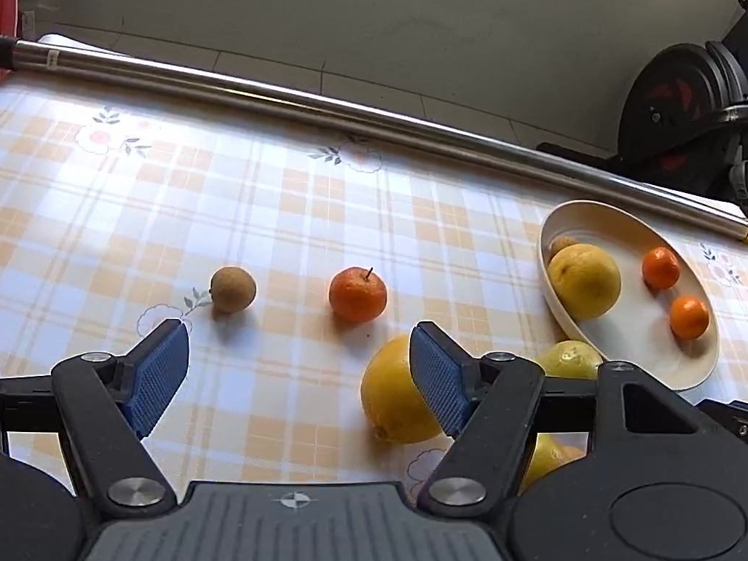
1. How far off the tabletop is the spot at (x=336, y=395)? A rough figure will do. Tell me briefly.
Its height is 0 inches.
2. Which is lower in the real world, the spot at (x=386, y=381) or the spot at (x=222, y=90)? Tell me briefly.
It's the spot at (x=222, y=90).
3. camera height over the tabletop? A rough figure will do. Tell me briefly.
The camera is at 11 inches.
